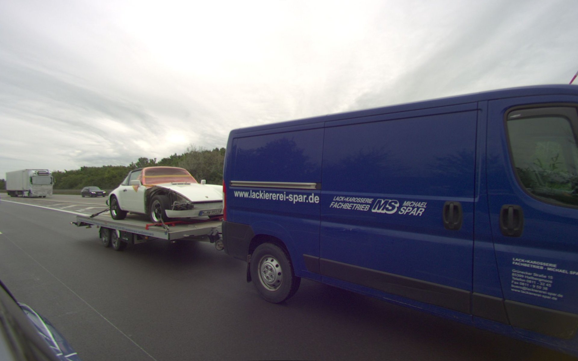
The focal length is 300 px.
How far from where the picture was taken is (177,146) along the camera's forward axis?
5255mm

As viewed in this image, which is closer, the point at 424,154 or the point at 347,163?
the point at 347,163

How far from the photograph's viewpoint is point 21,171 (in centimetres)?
4488

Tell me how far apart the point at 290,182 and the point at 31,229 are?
38.0 ft

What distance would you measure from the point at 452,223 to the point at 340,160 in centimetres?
114

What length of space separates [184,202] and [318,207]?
2.63 metres

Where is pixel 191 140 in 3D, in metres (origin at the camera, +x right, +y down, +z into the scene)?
(-1.52, -0.62, 4.91)

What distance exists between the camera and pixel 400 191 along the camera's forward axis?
105 inches

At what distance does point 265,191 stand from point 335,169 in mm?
1052

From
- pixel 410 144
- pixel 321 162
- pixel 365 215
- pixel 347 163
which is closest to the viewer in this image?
pixel 365 215

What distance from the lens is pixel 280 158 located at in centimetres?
363

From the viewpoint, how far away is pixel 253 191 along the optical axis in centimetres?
386

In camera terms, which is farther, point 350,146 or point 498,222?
point 350,146

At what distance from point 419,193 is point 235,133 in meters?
2.61

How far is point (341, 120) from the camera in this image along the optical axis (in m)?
3.05

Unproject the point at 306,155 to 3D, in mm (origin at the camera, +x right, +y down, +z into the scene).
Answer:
(251, -263, 3362)

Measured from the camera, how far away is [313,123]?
10.9 feet

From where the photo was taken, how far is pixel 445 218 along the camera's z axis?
2.45 metres

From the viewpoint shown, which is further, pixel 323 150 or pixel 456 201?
pixel 323 150

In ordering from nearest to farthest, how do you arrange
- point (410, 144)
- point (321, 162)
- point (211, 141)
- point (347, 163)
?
point (347, 163) → point (321, 162) → point (410, 144) → point (211, 141)

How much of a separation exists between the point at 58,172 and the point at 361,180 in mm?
95552

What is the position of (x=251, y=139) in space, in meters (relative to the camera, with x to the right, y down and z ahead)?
(-0.44, -0.51, 3.96)

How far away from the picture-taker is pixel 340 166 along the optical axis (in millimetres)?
3063
